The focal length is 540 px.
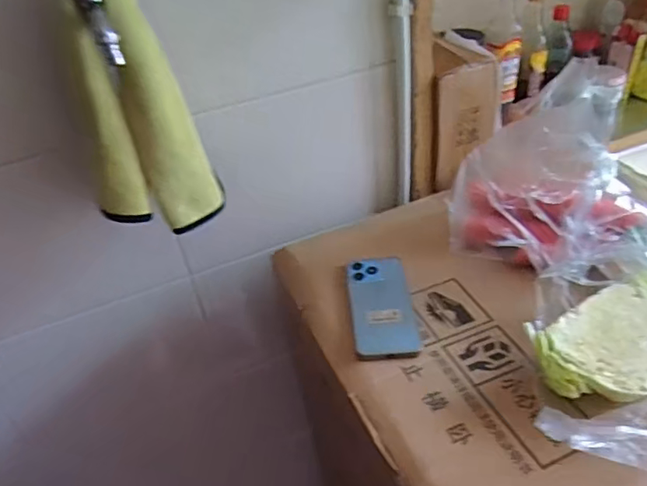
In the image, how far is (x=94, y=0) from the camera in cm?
50.3

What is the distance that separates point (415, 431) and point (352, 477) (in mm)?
807

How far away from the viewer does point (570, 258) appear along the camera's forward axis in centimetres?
62.8

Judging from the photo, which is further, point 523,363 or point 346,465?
point 346,465

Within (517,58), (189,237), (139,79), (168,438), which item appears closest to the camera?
(139,79)

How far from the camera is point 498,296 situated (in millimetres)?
677

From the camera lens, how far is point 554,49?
1.11m

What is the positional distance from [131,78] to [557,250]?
52.9cm

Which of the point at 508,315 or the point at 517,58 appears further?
the point at 517,58

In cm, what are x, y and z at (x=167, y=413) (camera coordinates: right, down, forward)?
(-43.6, 47.5, 151.0)

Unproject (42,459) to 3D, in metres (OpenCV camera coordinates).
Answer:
(-0.636, 0.488, 1.222)

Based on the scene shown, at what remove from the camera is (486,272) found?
70.9 cm

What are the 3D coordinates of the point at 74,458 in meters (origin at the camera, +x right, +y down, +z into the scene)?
(-0.595, 0.513, 1.289)

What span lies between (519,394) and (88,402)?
1114 millimetres

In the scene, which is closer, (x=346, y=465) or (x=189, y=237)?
(x=189, y=237)

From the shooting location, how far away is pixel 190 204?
0.62 m

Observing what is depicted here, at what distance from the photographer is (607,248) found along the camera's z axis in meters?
0.62

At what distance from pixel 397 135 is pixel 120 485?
1156 millimetres

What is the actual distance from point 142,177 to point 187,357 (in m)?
1.09

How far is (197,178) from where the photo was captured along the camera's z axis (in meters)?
0.62

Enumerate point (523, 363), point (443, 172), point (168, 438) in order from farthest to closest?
point (168, 438) > point (443, 172) > point (523, 363)

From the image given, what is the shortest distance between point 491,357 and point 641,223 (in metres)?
0.27

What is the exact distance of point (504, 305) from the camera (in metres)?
0.66
